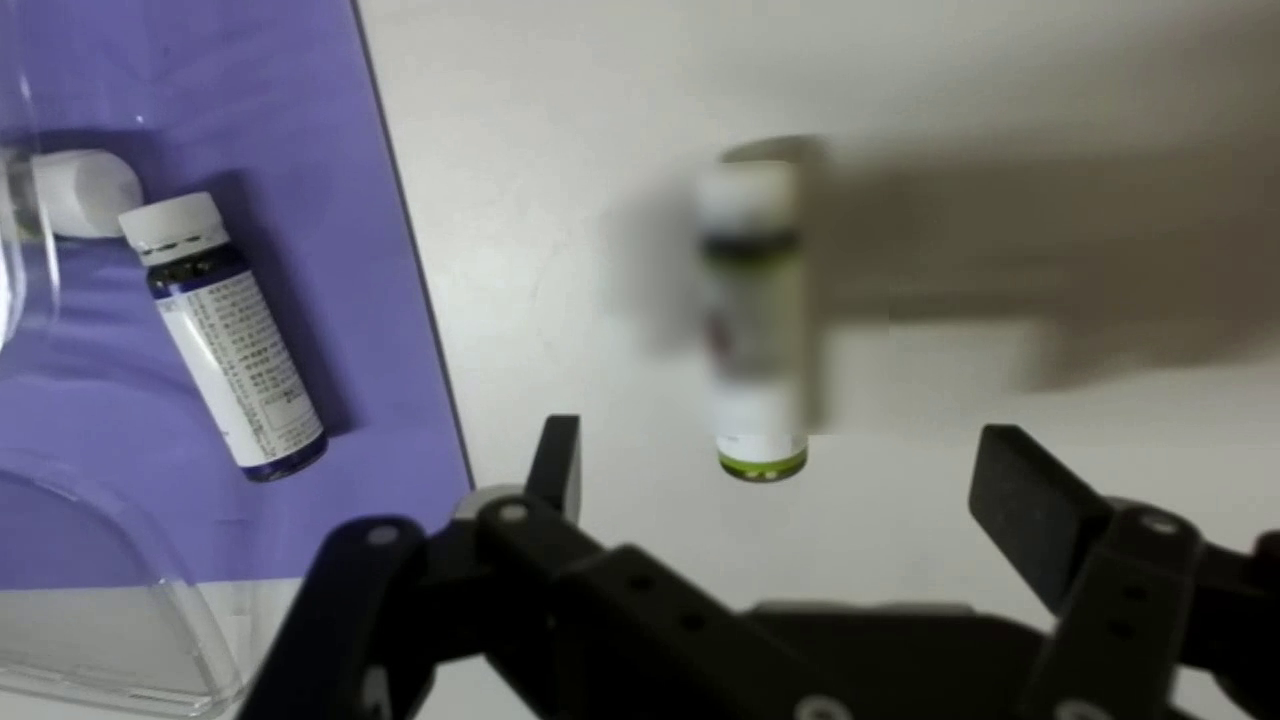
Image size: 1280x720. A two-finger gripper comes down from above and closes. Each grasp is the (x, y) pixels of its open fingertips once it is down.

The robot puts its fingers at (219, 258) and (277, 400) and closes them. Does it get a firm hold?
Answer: No

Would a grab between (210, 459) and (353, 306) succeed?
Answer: Yes

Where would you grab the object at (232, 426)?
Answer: [[160, 359], [347, 305]]

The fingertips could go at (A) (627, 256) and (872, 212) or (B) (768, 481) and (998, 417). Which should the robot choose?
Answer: A

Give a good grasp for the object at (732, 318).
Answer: [[666, 325], [841, 312]]

